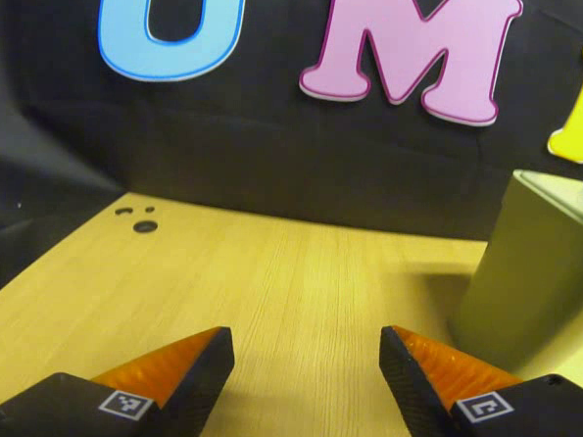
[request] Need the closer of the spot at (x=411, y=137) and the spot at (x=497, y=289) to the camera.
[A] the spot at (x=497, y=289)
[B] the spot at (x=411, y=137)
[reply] [A]
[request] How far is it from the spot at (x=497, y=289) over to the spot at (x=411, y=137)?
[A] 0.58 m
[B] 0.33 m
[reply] [B]
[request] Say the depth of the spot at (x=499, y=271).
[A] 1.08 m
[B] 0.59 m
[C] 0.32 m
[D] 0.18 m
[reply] [C]
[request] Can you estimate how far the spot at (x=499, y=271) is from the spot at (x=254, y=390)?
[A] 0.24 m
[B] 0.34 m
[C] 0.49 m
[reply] [B]
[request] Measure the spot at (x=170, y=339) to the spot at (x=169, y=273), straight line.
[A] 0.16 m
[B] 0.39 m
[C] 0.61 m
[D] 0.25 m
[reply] [A]
